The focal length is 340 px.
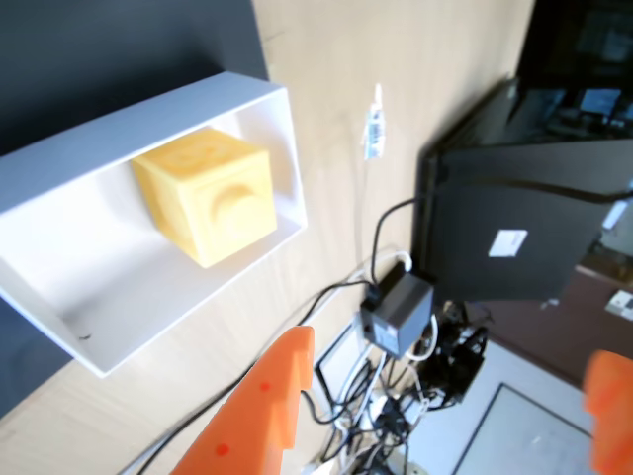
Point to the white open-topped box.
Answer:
[59,306]

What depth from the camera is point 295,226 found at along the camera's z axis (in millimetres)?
223

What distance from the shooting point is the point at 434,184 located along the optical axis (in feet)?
1.350
